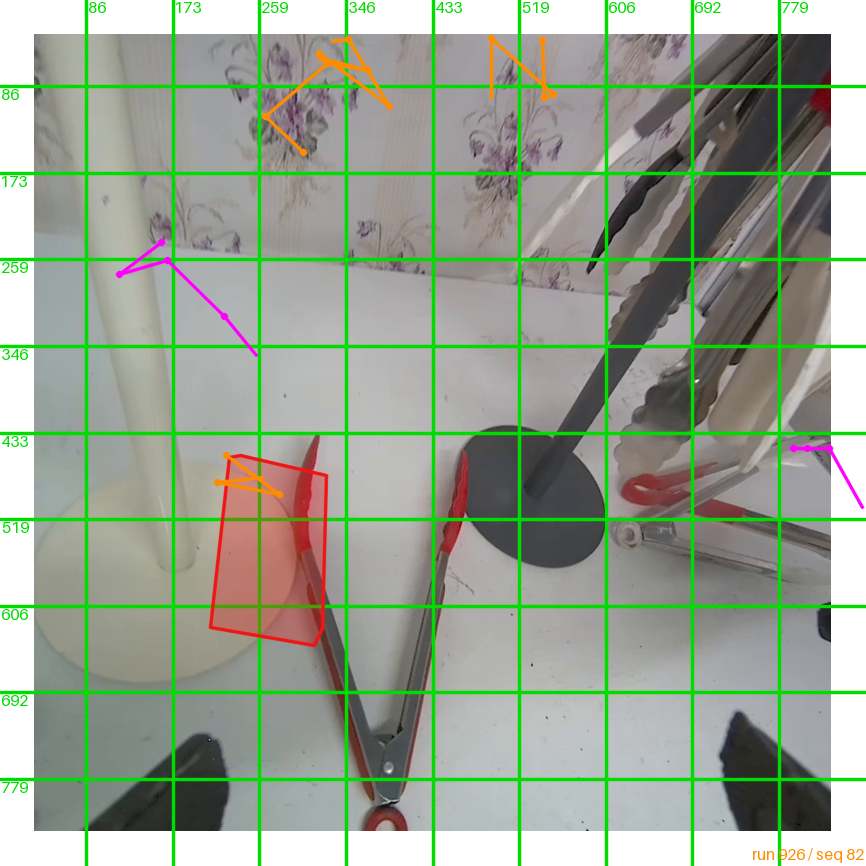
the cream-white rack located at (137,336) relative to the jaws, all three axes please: 0.127 m left; 0.043 m up; 0.128 m forward
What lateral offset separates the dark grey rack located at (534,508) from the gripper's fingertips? 0.048 m right
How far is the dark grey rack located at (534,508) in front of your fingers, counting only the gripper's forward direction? 0.308 m
